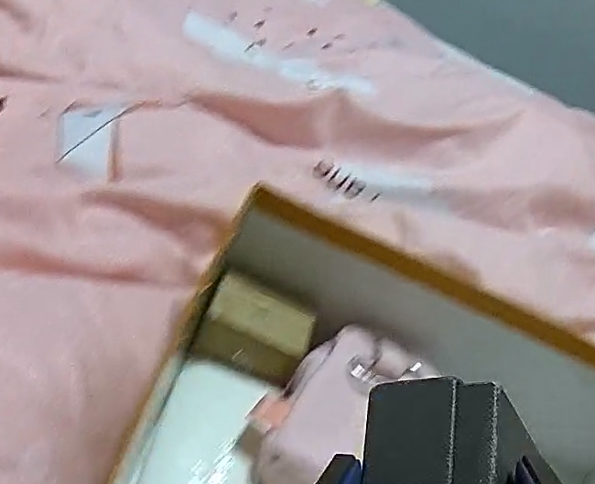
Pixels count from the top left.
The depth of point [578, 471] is 17.1 inches.
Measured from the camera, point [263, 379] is 14.7 inches away.
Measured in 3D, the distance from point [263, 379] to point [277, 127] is 11.5 inches.
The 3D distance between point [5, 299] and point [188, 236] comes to 5.7 inches.
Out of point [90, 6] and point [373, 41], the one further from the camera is point [373, 41].
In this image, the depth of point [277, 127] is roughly 23.9 inches.
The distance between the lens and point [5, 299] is 12.1 inches.
